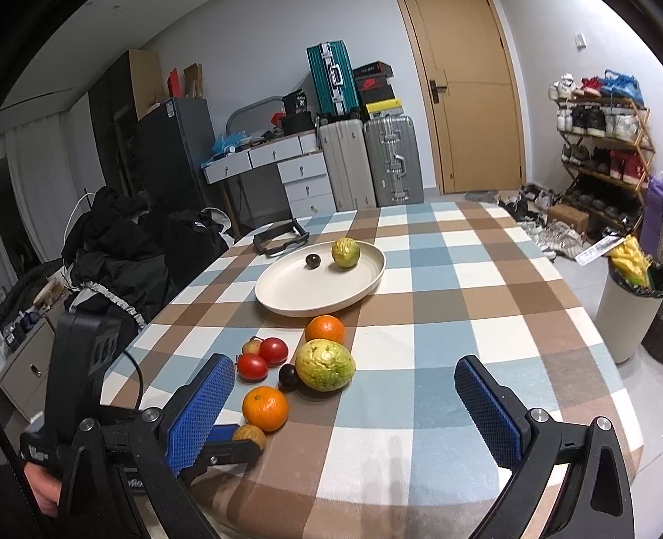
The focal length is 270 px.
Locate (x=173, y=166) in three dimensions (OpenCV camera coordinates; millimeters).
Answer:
(-1361, -900, 1889)

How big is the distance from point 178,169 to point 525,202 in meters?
2.68

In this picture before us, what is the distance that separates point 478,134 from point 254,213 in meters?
2.26

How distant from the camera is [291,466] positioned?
6.61 inches

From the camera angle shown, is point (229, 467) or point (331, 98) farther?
point (331, 98)

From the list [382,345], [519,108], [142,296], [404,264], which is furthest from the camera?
[519,108]

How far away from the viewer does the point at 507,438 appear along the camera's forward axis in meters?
0.06

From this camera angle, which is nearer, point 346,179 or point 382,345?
point 382,345

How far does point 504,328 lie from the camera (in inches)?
9.39

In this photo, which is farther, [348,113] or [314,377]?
[348,113]

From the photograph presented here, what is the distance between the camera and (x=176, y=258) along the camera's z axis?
2.578 ft

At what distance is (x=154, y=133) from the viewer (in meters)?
1.74

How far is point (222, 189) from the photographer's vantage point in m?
2.17

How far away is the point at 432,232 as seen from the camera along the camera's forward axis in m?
0.49

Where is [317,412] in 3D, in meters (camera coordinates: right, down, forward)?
(-0.014, 0.125, 0.212)

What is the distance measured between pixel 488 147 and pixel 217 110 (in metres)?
2.56

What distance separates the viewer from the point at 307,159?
1816 mm

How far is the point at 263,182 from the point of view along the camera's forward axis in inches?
93.84

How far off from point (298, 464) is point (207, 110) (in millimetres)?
2806

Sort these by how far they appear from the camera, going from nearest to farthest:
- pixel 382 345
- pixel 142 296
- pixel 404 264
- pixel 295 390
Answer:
pixel 295 390, pixel 382 345, pixel 404 264, pixel 142 296

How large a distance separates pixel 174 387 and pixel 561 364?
43.3 centimetres

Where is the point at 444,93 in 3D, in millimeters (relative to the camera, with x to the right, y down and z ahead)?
(945, -1545, 1798)

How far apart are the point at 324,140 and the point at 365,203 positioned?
55.9 centimetres
